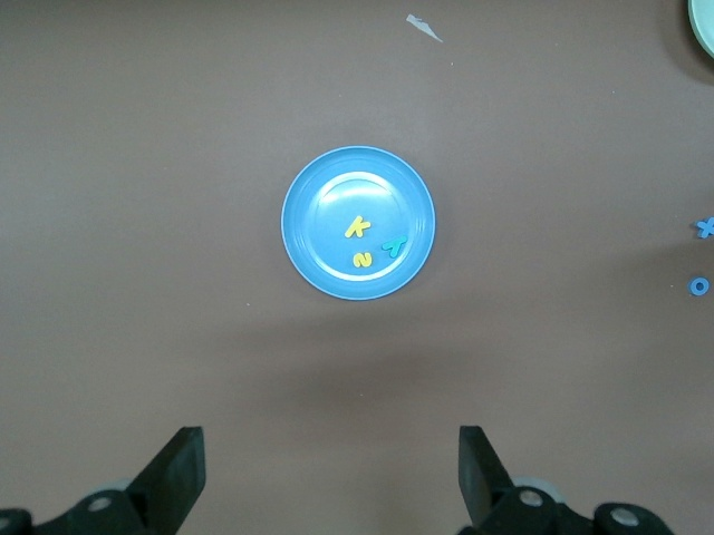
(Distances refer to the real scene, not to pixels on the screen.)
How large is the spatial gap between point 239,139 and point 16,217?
318 mm

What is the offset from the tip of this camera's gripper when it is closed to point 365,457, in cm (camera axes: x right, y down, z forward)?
(1.7, 20.3, 45.2)

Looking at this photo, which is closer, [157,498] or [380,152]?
[157,498]

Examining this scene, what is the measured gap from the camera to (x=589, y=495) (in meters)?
0.63

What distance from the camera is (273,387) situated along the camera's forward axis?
60.3 cm

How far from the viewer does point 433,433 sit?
61.3 cm

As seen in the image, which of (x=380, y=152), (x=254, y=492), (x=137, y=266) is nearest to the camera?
(x=380, y=152)

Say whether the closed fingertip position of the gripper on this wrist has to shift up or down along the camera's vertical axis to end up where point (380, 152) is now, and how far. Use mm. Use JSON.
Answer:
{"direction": "up", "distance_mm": 214}

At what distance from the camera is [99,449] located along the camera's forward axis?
0.61 m

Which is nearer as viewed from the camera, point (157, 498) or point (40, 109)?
point (157, 498)

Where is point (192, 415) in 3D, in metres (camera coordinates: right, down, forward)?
(-0.237, 0.202, 0.607)

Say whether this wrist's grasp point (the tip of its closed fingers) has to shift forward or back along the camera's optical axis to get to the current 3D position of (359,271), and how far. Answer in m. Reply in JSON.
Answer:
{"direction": "forward", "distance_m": 0.413}

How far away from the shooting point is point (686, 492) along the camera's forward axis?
0.63 meters

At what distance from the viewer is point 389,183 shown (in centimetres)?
56.4

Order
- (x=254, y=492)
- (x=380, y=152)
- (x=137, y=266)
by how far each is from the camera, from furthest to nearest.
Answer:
(x=254, y=492), (x=137, y=266), (x=380, y=152)

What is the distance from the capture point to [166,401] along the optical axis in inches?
23.80

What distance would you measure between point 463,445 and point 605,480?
630 millimetres

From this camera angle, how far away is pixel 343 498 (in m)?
0.62

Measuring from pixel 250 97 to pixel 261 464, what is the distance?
1.658ft

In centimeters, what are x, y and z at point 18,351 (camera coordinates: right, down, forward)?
(-47.4, 11.0, 59.4)

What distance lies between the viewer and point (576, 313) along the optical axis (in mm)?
595

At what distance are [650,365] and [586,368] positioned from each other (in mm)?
93

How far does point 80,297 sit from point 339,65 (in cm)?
46.7

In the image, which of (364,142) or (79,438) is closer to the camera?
(364,142)

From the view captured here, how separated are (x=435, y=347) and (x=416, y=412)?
0.324ft

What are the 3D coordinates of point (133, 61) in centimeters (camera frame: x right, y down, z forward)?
(-29.2, -27.1, 55.1)

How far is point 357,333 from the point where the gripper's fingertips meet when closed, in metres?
0.43
